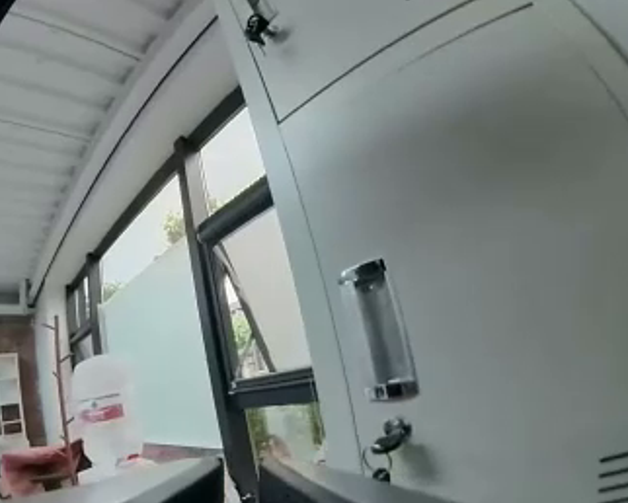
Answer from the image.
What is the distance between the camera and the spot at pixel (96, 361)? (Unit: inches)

36.6 inches

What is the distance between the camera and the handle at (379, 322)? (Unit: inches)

8.9 inches

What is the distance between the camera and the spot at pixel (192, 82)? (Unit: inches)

56.5 inches

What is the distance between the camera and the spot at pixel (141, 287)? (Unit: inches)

75.2 inches

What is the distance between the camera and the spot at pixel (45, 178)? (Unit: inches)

69.3 inches

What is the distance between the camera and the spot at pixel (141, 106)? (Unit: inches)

59.2 inches

